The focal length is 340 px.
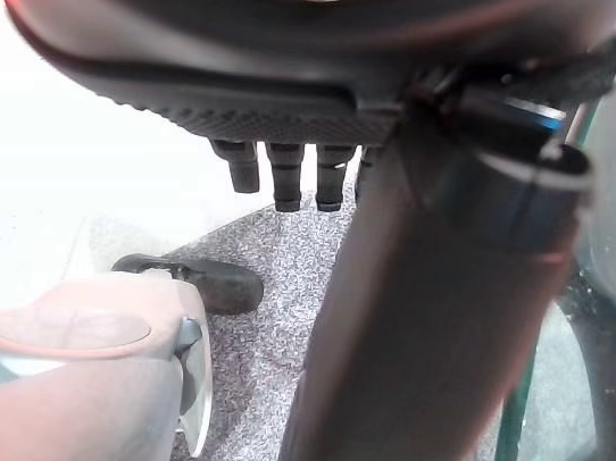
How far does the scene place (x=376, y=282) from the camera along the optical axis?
7.2 cm

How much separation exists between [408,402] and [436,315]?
0.081ft

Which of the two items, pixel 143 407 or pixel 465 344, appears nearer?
pixel 465 344

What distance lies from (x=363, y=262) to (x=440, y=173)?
0.026 meters

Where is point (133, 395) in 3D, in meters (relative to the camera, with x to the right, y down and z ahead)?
(-0.083, 0.079, 0.165)

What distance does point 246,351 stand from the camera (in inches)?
20.33

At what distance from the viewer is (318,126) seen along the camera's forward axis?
7.3cm

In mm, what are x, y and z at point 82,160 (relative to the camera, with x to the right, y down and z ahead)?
(-320, -99, 491)

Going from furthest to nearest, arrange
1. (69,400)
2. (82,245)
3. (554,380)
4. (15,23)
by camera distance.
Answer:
(554,380), (82,245), (69,400), (15,23)

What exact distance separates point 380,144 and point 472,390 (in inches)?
2.22

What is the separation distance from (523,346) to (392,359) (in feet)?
0.084

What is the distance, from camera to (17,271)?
46.0 centimetres

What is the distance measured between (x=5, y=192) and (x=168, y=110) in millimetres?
548

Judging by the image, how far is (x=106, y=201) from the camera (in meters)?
0.494

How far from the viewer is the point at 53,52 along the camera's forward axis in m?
0.060

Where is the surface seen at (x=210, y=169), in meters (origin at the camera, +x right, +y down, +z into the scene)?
(-0.150, -0.093, 0.535)

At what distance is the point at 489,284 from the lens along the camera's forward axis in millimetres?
62

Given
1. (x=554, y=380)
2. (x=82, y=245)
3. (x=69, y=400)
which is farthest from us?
(x=554, y=380)

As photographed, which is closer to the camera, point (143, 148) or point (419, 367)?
point (419, 367)

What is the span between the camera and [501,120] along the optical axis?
0.189 feet

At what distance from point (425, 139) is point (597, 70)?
0.032m

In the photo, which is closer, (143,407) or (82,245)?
(143,407)

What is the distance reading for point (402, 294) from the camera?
69 millimetres
